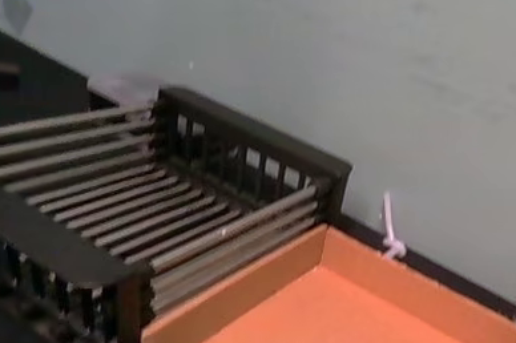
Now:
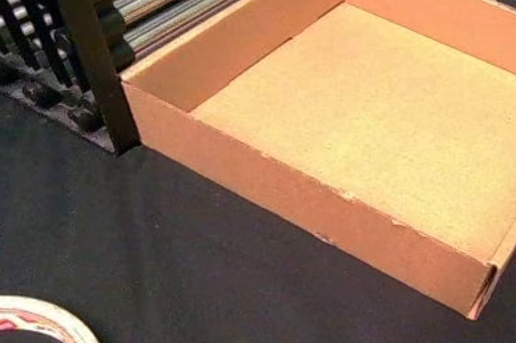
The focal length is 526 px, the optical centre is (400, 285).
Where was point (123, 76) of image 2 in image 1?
[143, 333]
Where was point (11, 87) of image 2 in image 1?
[36, 322]
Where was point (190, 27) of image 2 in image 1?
[201, 292]
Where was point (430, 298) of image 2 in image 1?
out of view
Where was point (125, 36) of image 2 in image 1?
[152, 301]
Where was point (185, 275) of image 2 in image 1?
out of view
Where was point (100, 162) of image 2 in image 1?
out of view
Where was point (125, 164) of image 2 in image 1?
out of view
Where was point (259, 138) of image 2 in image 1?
out of view
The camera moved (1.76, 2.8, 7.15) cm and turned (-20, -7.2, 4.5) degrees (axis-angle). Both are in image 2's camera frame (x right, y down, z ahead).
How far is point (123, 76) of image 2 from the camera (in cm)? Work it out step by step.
In image 1: (143, 333)
Lens distortion: small
With the camera's turn undone = (143, 333) rotated by (20, 7.2, -4.5) degrees = (213, 166)
Parallax in x = 213 - 123 = 90 px
Pixels from centre = 213 - 400 = -187 px
Depth = (focal length · move right - pixels from centre · move ahead) / parallax = (526 · 1.76 - (-187) · 7.15) / 90 = (925.76 - (-1337.05)) / 90 = 2262.81 / 90 = 25.1 cm
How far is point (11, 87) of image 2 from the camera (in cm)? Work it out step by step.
In image 1: (36, 322)
Lens distortion: too large to triangulate
Estimated depth ≈ 28.3 cm
